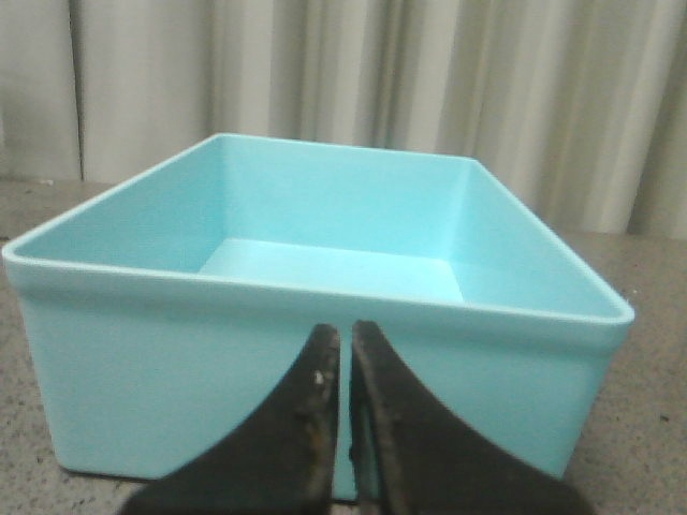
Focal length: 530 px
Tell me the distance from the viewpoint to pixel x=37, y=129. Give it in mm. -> Its depth is about 634 mm.
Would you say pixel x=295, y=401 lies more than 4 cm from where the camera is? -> yes
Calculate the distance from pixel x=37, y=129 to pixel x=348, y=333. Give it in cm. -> Around 65.9 cm.
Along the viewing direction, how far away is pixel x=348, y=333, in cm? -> Roughly 10.5 cm from the viewpoint.
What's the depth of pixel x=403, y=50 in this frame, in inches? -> The camera is 25.6 in from pixel x=403, y=50.
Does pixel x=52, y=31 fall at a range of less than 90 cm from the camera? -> yes
